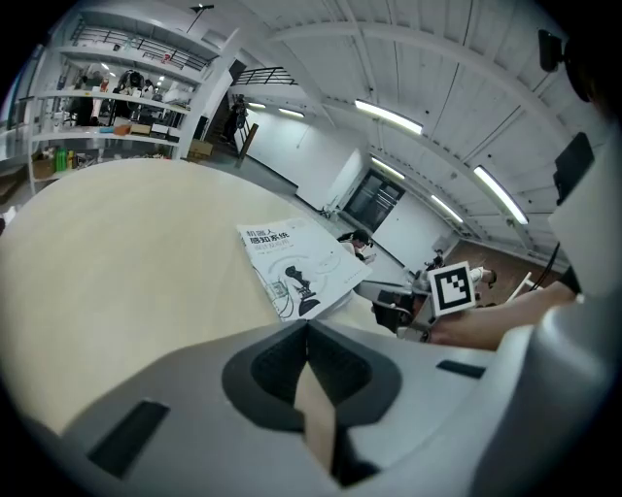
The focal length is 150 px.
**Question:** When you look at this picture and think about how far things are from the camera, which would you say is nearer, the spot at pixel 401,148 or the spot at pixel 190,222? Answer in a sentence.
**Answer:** The nearer one is the spot at pixel 190,222.

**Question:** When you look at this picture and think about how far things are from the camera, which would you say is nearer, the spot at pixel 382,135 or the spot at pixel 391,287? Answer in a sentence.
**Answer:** The nearer one is the spot at pixel 391,287.

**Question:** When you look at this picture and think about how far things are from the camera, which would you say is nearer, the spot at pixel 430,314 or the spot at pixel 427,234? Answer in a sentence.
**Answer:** The nearer one is the spot at pixel 430,314.

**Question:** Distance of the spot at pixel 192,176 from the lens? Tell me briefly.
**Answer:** 0.432 m or so.

